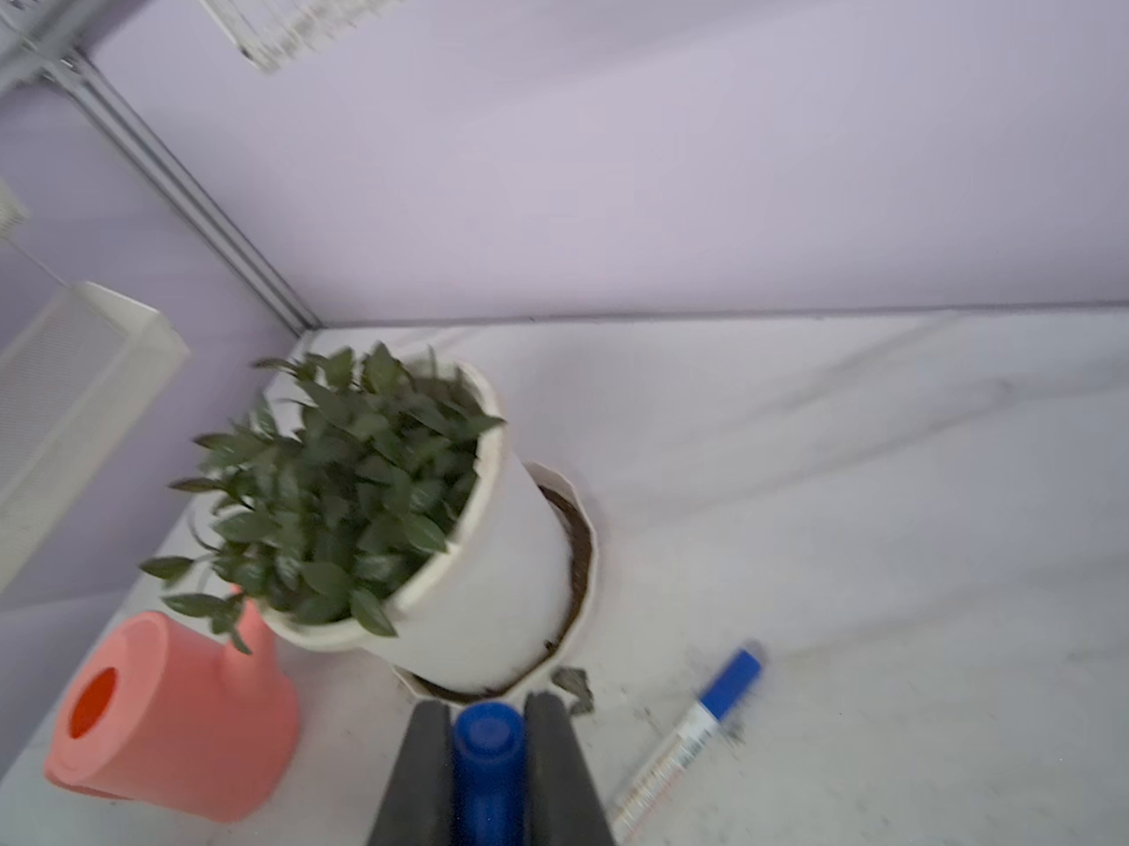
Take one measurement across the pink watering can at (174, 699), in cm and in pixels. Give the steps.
Physical size: about 14.7 cm
Edges: (74, 678), (298, 725)
Size in the image = sqrt((298 - 74)^2 + (725 - 678)^2) = 229 px
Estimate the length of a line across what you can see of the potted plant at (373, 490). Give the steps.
Physical size: about 13.8 cm
Edges: (342, 649), (399, 360)
Size in the image = sqrt((399 - 342)^2 + (649 - 360)^2) = 295 px
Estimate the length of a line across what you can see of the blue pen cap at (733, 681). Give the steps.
Physical size: about 3.5 cm
Edges: (708, 710), (756, 655)
Size in the image = sqrt((756 - 708)^2 + (710 - 655)^2) = 73 px
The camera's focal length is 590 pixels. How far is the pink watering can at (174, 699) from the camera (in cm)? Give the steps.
Depth = focal length * physical size / size in the image = 590 * 14.7 / 229 = 37.9 cm
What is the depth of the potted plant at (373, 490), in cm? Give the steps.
Depth = focal length * physical size / size in the image = 590 * 13.8 / 295 = 27.6 cm
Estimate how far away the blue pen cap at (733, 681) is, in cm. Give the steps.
Depth = focal length * physical size / size in the image = 590 * 3.5 / 73 = 28.3 cm
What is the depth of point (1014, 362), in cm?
33.1
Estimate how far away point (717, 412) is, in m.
0.408
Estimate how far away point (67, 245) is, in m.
0.623
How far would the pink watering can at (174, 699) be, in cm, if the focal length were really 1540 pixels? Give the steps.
Depth = focal length * physical size / size in the image = 1540 * 14.7 / 229 = 98.9 cm
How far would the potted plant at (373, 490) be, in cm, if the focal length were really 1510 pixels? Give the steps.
Depth = focal length * physical size / size in the image = 1510 * 13.8 / 295 = 70.6 cm
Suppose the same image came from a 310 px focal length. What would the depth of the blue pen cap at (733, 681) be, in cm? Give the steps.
Depth = focal length * physical size / size in the image = 310 * 3.5 / 73 = 14.9 cm
